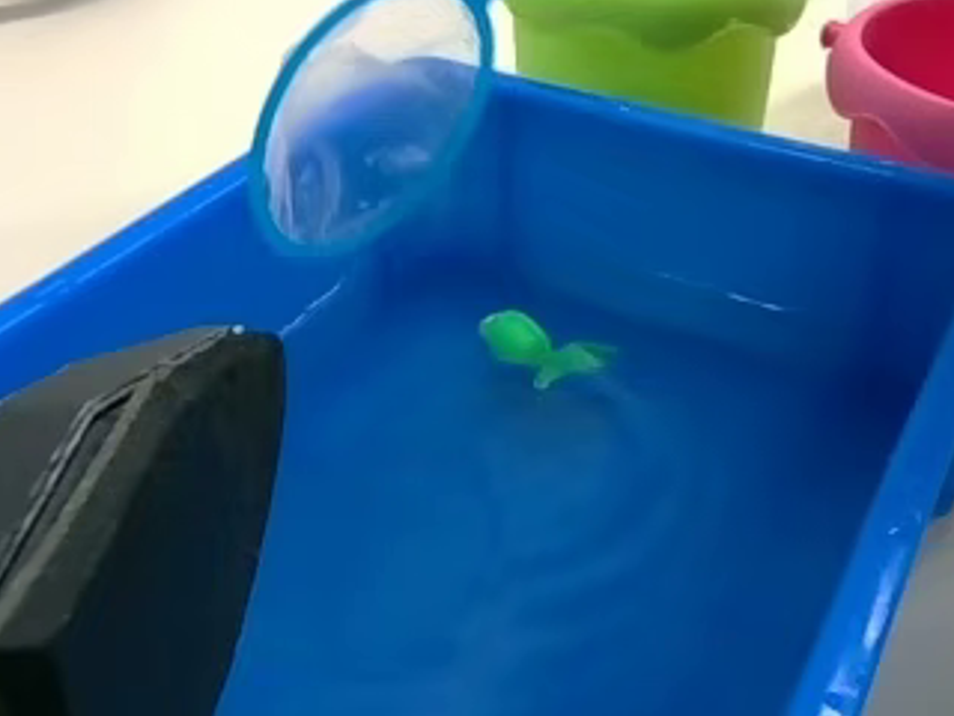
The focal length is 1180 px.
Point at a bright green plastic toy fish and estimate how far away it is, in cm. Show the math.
Pixel: (517, 341)
Edges: (481, 332), (589, 374)
Apparent span = √((589 − 481)² + (374 − 332)²) = 116 px
Physical span ≈ 3.4 cm
Distance from the camera = focal length × physical span / apparent span = 1180 × 3.4 / 116 = 34.6 cm
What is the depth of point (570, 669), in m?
0.239
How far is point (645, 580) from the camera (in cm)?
26.1
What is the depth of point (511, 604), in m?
0.254
